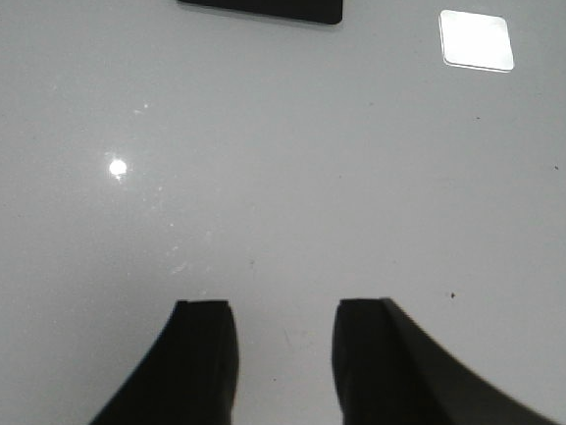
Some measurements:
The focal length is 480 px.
Along the viewing direction, how far away is the point at [189, 49] (millimetres)? No need to be exact. Digits only.
Answer: 439
Please compute the straight-line distance between the point at [150, 299] and the point at [82, 181]. [millimetres] No need to be exact. Digits only.
Answer: 110
i need the depth for the point at [150, 299]
[millimetres] No need to be exact. Digits only.
Answer: 334
How far away does the point at [318, 81] sit from the point where this was shot (millimetres)? No need to be exact. Digits only.
Answer: 440
